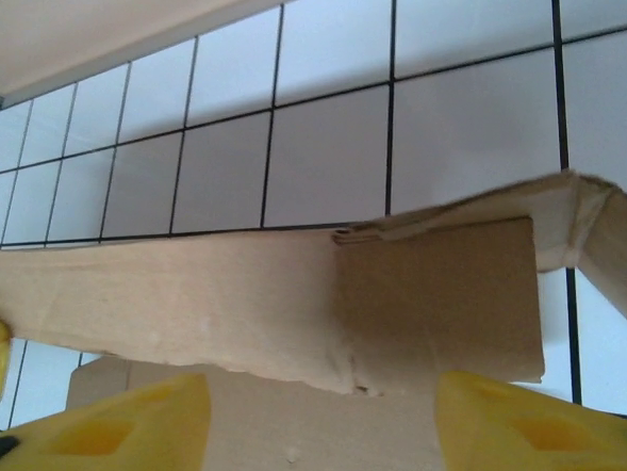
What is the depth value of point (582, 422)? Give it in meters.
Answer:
about 0.067 meters
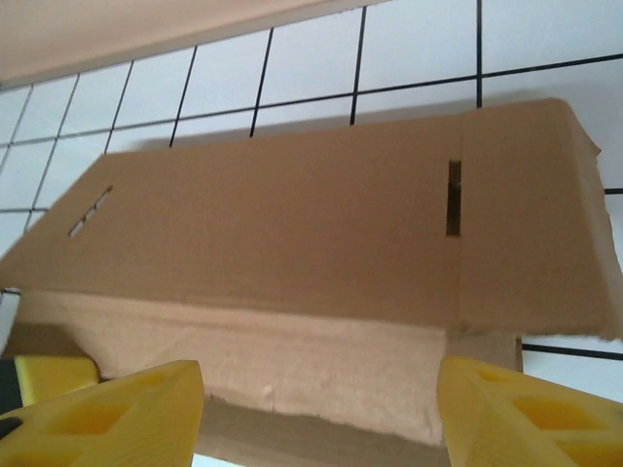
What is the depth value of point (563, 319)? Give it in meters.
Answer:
about 0.146 meters
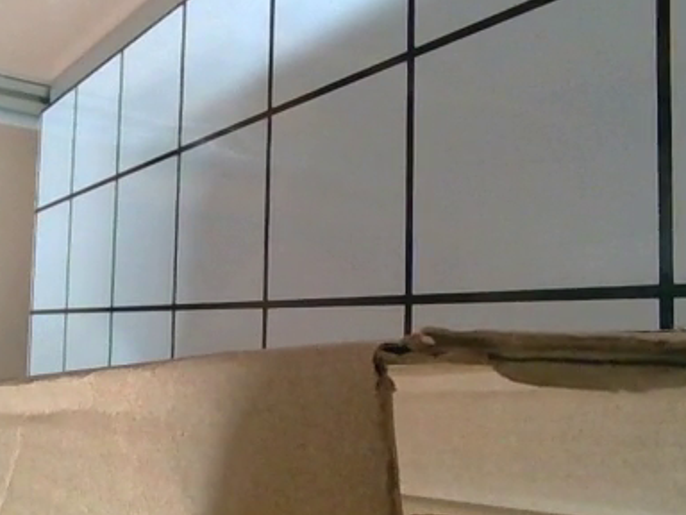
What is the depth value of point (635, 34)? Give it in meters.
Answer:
about 0.225 meters
